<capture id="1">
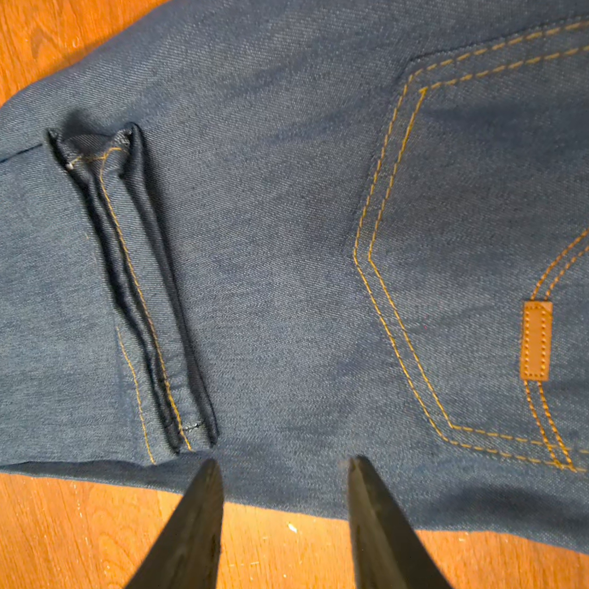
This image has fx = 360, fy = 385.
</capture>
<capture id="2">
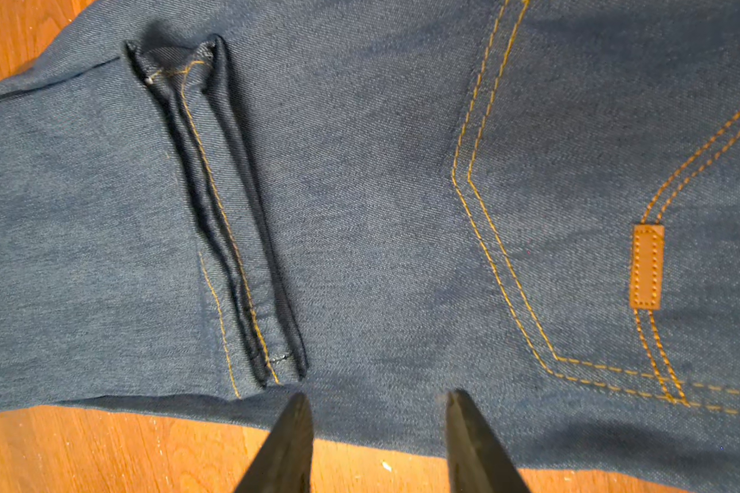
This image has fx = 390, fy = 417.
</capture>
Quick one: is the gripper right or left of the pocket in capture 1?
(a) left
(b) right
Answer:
a
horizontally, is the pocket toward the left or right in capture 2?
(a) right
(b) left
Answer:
a
